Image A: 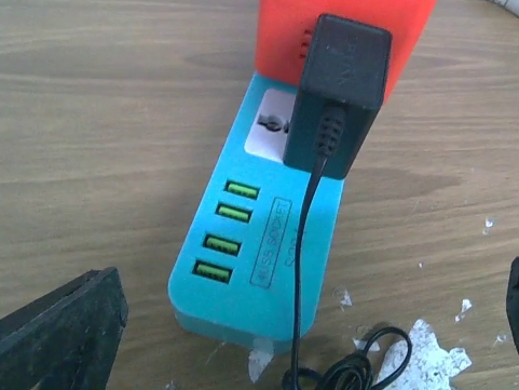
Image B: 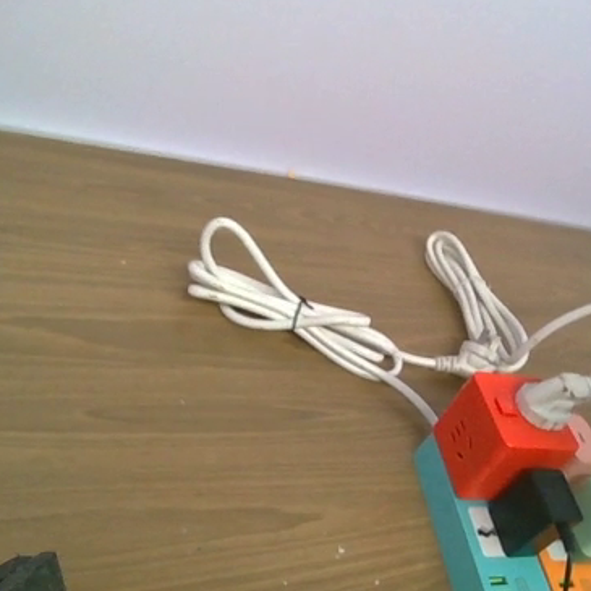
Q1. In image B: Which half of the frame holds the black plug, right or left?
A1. Right

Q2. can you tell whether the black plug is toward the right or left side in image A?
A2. Right

